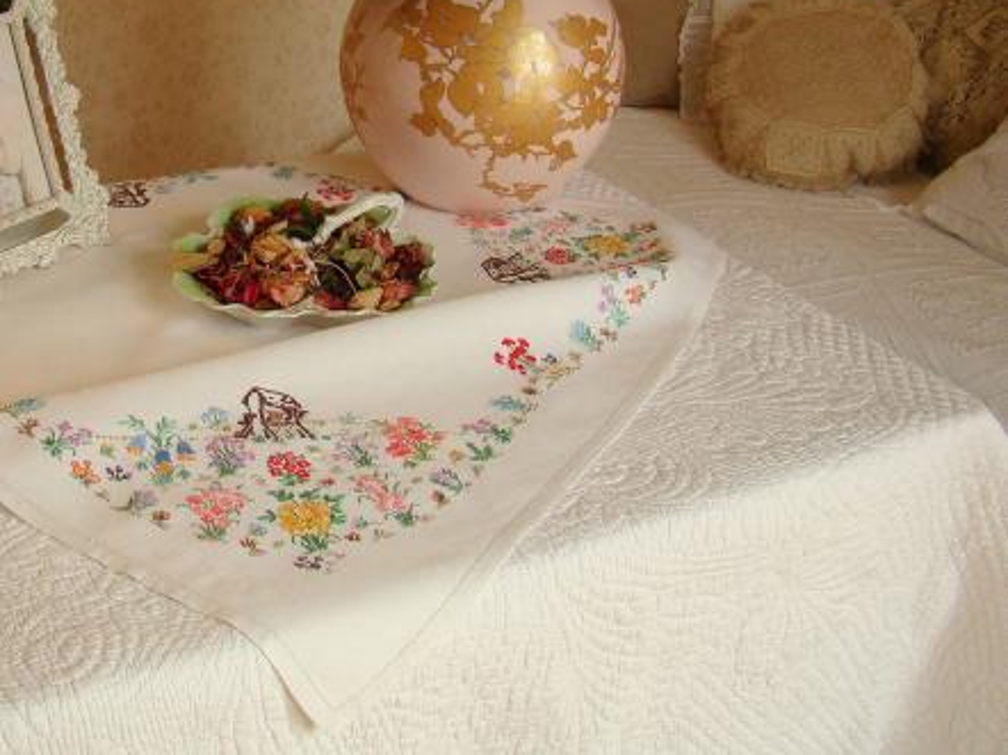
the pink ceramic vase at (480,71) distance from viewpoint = 1.6 m
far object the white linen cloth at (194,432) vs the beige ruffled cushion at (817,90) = the beige ruffled cushion
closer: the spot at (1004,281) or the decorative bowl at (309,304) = the decorative bowl at (309,304)
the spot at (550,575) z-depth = 1.4 m
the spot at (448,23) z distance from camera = 1.6 m
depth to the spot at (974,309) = 2.0 m
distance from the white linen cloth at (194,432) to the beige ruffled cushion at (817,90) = 1.1 m
